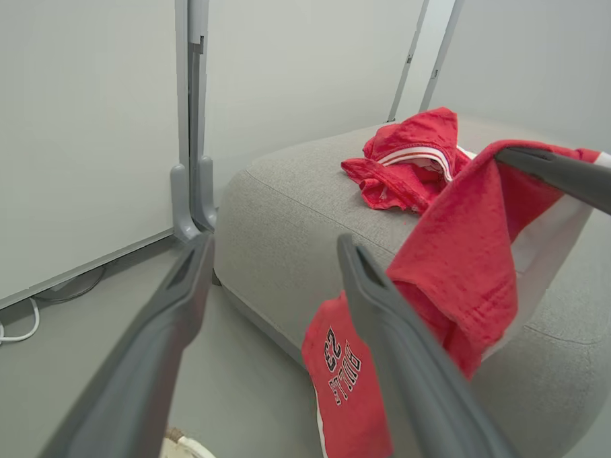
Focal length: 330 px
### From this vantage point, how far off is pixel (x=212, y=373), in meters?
0.581

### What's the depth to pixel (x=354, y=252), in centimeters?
9.1

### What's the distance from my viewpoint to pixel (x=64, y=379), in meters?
0.518

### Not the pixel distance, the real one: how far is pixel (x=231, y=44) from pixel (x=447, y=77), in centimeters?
100.7

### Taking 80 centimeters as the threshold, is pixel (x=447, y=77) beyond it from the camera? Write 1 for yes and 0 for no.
1

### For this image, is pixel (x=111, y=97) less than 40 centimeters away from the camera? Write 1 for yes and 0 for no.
0

